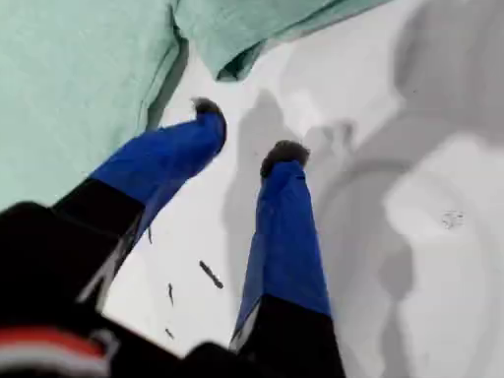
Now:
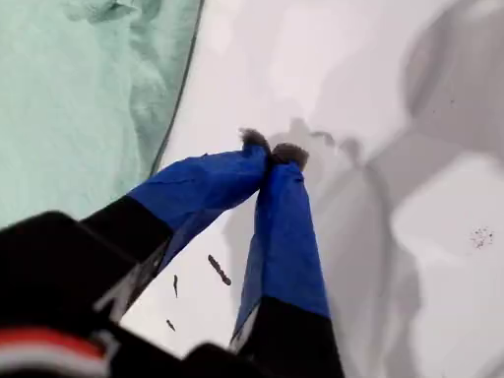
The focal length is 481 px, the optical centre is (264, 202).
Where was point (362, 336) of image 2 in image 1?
[356, 326]
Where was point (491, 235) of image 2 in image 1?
[462, 218]
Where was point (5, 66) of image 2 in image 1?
out of view
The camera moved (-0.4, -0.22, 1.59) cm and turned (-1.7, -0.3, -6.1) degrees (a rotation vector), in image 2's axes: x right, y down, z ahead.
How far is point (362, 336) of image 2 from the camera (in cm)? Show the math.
In image 1: (356, 326)
Lens distortion: small
With the camera's turn undone = (356, 326) rotated by (1.7, 0.3, 6.1) degrees = (345, 320)
Disparity in x = 345 - 362 = -17 px
Pixels from centre = 345 - 264 = 81 px
Depth = (focal length · move right - pixels from centre · move ahead) / disparity = (481 · (-0.4) - 81 · 1.59) / (-17) = (-192.4 - 128.79) / (-17) = -321.19 / (-17) = 18.9 cm
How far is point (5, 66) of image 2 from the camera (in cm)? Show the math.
In image 1: out of view, so can't triangulate
Depth by eye ≈ 30.3 cm
